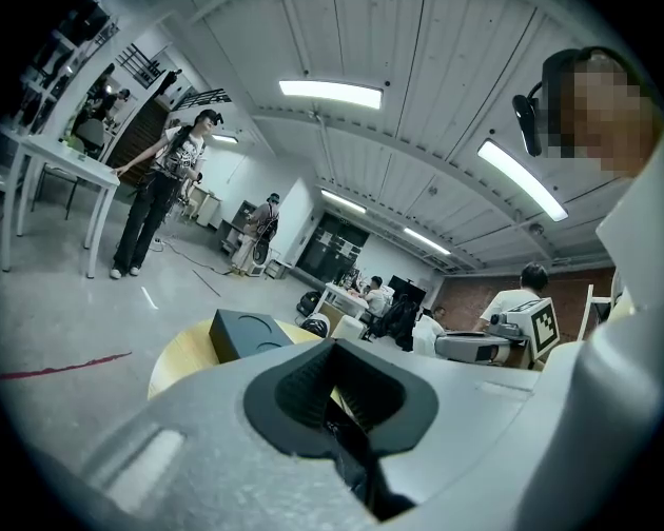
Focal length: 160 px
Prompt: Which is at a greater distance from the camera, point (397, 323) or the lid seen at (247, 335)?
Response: point (397, 323)

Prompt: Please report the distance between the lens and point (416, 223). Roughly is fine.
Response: approx. 3.6 metres

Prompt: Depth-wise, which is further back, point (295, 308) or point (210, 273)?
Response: point (295, 308)

